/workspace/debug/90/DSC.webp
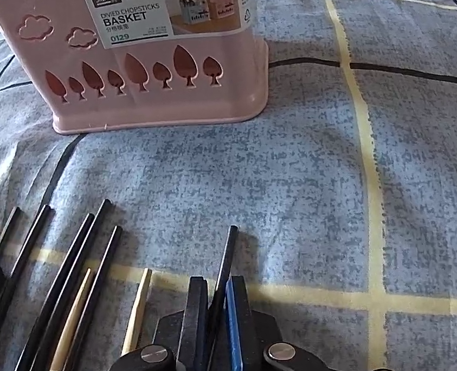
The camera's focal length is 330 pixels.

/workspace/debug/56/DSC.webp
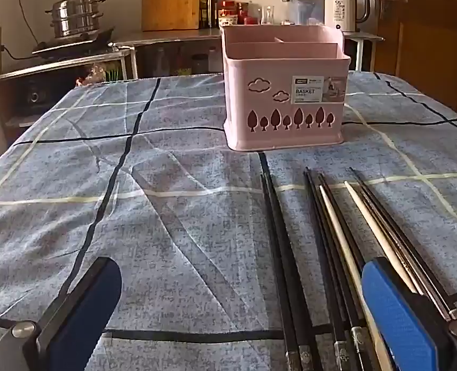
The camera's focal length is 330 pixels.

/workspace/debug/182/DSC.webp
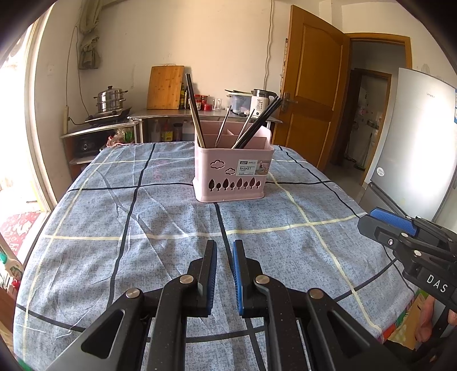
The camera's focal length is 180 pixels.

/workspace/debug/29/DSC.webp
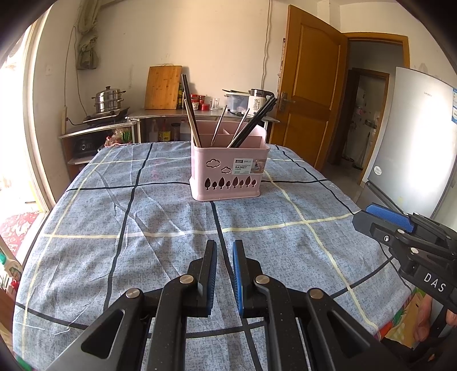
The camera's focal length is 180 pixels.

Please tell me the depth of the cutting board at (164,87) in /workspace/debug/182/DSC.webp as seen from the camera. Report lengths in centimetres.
125.8
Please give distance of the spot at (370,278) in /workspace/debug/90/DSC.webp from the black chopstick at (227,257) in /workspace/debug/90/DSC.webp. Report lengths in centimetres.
5.8
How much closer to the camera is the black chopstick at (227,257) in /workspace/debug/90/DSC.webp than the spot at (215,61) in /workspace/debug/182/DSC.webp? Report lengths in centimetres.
113.2
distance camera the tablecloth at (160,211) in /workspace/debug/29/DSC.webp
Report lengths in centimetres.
29.6
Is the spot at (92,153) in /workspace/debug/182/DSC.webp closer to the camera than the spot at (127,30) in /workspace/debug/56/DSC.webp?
yes
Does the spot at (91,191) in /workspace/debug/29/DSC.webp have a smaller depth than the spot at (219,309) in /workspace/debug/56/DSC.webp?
no
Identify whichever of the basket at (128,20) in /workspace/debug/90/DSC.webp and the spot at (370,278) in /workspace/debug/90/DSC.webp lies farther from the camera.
basket at (128,20) in /workspace/debug/90/DSC.webp
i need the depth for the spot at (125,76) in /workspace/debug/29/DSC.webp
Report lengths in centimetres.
112.5
